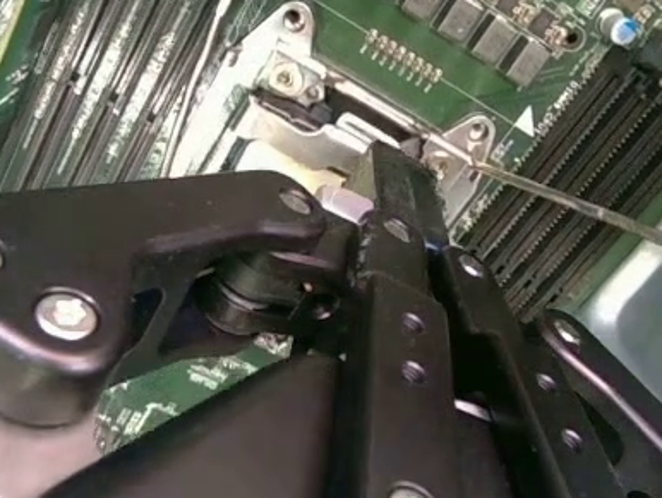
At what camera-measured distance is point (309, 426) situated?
0.252ft

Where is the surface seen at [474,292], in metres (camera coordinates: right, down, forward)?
(0.025, 0.008, 0.117)

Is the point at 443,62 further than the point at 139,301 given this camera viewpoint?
Yes

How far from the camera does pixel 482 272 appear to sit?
128 mm

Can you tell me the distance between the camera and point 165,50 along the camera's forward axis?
0.551 feet

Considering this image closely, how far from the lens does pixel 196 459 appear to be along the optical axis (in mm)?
67

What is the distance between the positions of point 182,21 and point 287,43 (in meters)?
0.026

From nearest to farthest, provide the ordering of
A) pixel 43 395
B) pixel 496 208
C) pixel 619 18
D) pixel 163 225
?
pixel 43 395 → pixel 163 225 → pixel 619 18 → pixel 496 208

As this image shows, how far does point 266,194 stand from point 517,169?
3.97 inches

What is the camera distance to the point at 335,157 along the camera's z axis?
179 millimetres

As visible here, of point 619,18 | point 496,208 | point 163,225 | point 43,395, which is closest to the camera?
point 43,395

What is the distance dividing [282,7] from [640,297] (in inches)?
5.21

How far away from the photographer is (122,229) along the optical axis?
8.5cm

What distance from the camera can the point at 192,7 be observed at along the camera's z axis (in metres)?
0.163

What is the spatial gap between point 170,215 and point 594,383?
0.234 ft

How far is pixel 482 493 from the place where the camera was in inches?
3.13

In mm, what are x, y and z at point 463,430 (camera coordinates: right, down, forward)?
(17, 24, 90)

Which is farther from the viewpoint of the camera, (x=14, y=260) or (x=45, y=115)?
(x=45, y=115)

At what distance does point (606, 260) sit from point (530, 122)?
52mm

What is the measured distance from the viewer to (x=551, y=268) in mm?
204

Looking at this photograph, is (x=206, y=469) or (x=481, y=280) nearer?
(x=206, y=469)

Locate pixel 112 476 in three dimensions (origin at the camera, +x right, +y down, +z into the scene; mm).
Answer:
(-20, 20, 62)

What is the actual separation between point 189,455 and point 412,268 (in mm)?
58
